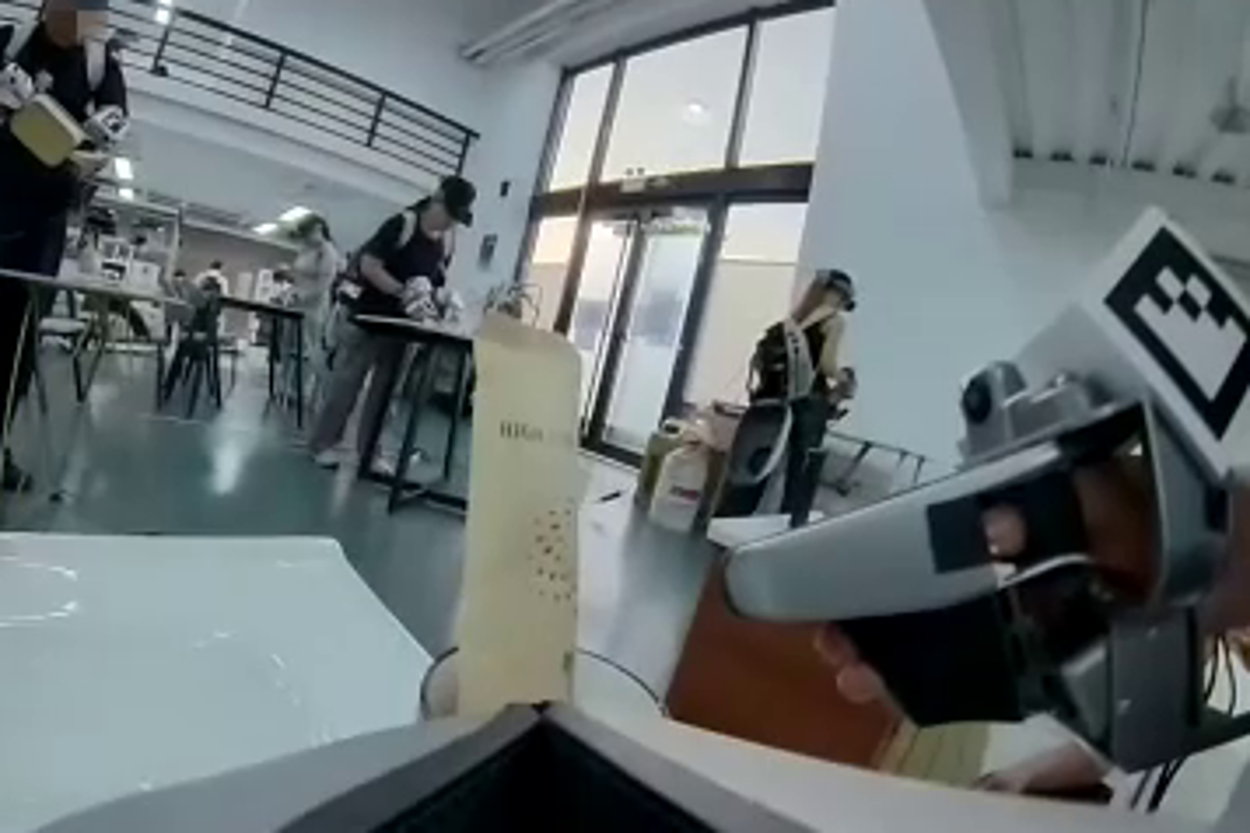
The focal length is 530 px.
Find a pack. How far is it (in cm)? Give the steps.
Pixel: (523, 523)
Edges: (469, 513), (581, 518)
Apparent size = sqrt((581 - 469)^2 + (518 - 513)^2) = 112 px
True size ≈ 3.9 cm
Distance from the camera = focal length * true size / apparent size = 530 * 3.9 / 112 = 18.5 cm
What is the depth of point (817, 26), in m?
3.509
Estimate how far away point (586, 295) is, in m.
5.190
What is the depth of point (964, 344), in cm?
258.6
